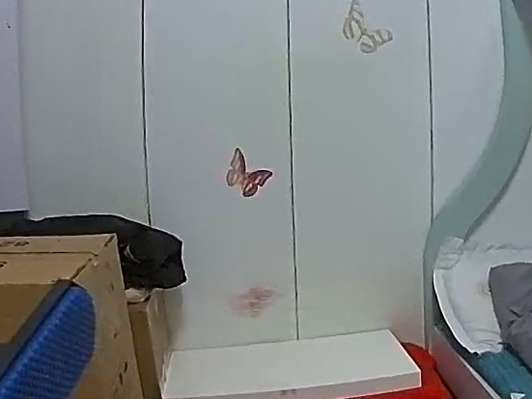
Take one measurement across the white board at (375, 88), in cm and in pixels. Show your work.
True size ≈ 38.0 cm
Opposite edges: (290, 90), (428, 87)
Size in the image = sqrt((428 - 290)^2 + (90 - 87)^2) = 138 px
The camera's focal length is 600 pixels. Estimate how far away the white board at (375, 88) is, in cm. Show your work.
Depth = focal length * true size / size in the image = 600 * 38.0 / 138 = 165.2 cm
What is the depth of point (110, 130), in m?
1.517
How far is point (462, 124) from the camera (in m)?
1.659
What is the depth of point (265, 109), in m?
1.581
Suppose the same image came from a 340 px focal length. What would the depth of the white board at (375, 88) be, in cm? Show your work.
Depth = focal length * true size / size in the image = 340 * 38.0 / 138 = 93.6 cm
